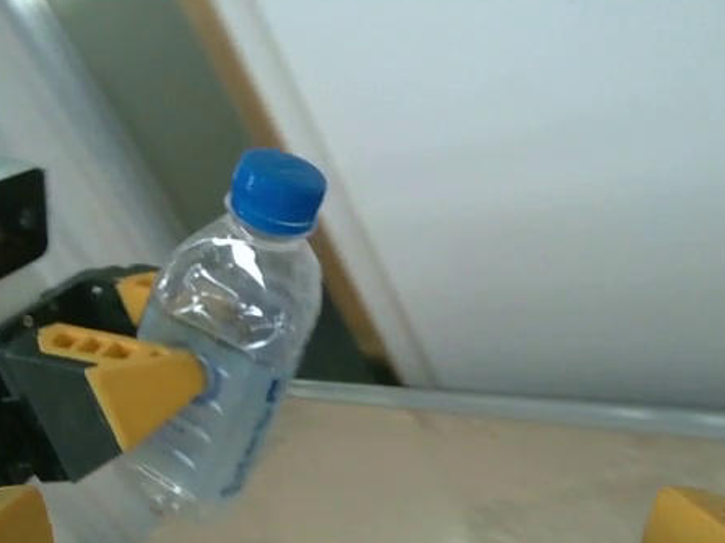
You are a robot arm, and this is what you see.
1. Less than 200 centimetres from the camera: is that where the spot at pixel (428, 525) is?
Yes
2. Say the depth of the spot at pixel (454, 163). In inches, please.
29.1 inches
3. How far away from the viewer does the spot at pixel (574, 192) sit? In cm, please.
67.5 centimetres
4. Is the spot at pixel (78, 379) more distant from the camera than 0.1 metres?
Yes
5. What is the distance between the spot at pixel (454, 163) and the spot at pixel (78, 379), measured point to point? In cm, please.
57.8 centimetres
